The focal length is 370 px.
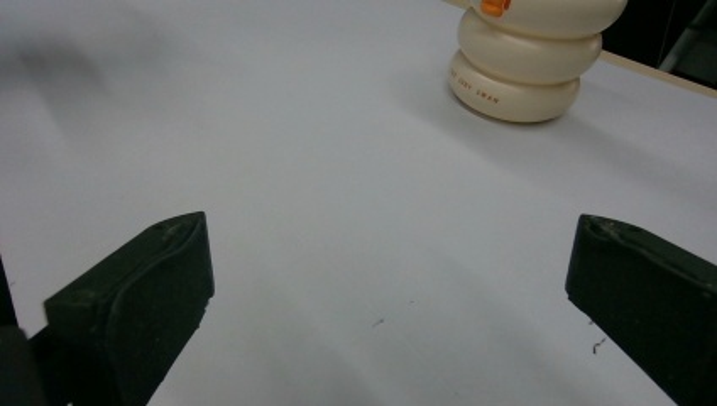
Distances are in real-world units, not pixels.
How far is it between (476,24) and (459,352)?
217 millimetres

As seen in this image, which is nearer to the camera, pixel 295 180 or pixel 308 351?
pixel 308 351

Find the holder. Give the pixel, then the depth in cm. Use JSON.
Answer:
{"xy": [531, 60], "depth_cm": 24.1}

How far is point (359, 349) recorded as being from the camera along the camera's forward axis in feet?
0.511

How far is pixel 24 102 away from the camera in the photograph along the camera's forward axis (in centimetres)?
27.2

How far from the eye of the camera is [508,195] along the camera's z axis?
227 millimetres

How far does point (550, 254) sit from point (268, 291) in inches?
5.83

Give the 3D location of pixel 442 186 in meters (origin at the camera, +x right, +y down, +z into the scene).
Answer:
(0.053, -0.011, 0.230)

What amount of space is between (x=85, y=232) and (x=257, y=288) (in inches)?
3.95

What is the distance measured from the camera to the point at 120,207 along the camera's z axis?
205 millimetres

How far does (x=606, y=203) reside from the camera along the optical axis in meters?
0.226

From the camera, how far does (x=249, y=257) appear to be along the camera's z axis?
0.608ft

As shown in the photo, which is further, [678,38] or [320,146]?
[678,38]

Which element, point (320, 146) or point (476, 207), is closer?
point (476, 207)

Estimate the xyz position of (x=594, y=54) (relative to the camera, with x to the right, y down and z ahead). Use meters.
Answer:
(0.162, -0.101, 0.248)

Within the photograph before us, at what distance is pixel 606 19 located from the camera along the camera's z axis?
8.94 inches

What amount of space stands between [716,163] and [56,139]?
1.501ft

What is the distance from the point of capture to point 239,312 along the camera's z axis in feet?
0.539
